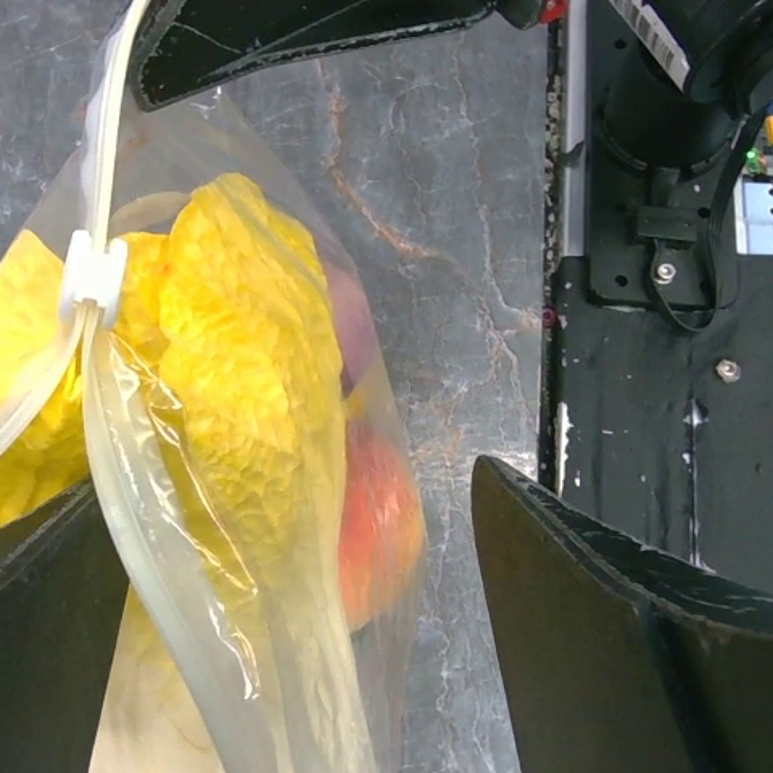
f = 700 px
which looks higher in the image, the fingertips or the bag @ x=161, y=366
The bag @ x=161, y=366
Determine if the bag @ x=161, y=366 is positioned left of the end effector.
Yes
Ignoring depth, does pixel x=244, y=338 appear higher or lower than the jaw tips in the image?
Higher
